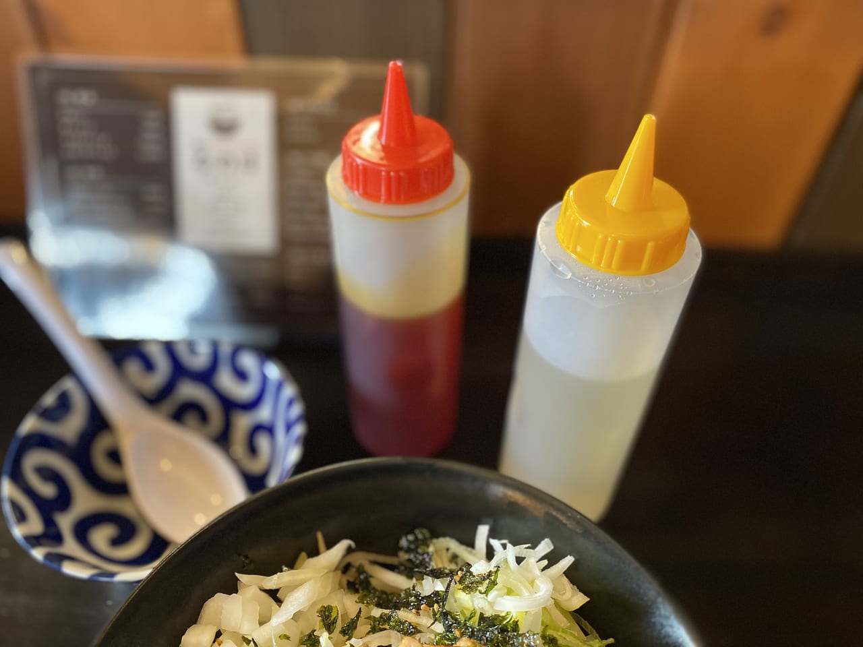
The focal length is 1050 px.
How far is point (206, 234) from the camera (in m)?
0.695
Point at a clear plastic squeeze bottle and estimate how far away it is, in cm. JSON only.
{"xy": [595, 325], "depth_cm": 47.6}
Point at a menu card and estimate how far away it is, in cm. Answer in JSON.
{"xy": [191, 191], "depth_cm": 68.7}
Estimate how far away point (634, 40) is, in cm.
64.0
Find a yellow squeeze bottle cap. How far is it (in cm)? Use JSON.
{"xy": [626, 215], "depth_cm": 45.1}
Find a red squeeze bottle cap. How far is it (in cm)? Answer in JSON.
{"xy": [397, 150], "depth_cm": 49.2}
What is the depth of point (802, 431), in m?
0.640
